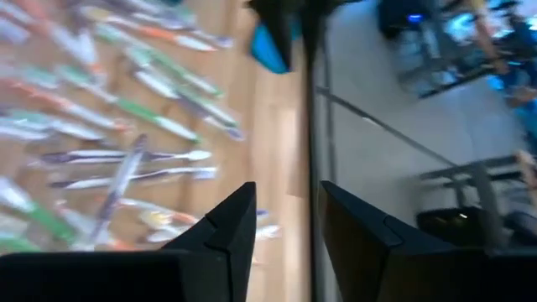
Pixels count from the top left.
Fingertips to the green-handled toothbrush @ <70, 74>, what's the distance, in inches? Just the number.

13.0

